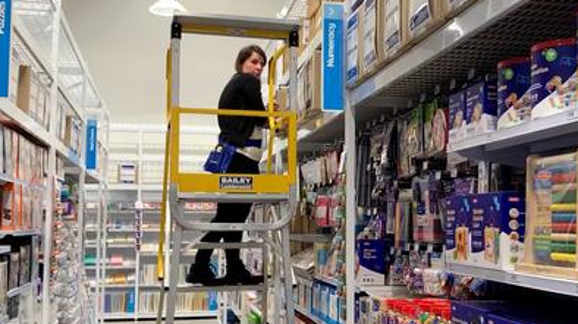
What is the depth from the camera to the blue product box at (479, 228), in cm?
222.7
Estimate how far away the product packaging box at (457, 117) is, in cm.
263.9
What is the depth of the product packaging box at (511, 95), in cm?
223.8
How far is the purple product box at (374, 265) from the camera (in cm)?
369.5
